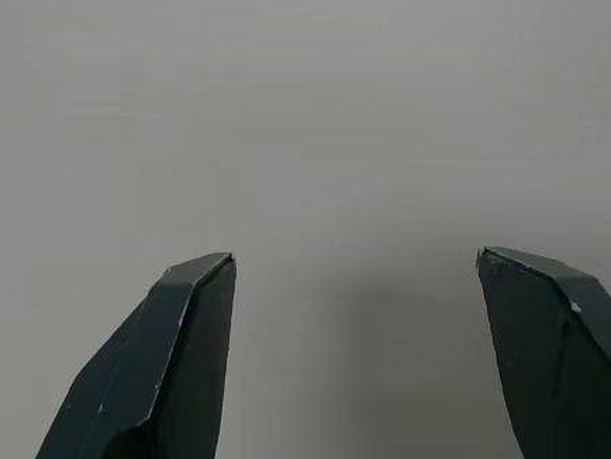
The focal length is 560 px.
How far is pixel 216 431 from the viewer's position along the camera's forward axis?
0.080 m

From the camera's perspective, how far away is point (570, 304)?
7.2cm

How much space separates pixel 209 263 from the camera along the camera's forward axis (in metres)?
0.087

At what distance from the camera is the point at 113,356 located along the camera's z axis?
0.066 metres

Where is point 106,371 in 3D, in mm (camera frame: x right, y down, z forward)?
(-23, 16, 64)

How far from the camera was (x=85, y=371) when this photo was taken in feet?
0.212

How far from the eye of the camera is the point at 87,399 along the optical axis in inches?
2.43

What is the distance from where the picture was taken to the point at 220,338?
0.277ft

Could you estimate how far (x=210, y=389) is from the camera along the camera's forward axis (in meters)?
0.078

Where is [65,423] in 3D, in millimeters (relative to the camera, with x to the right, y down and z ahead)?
(-26, 21, 59)

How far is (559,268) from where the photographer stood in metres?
0.081
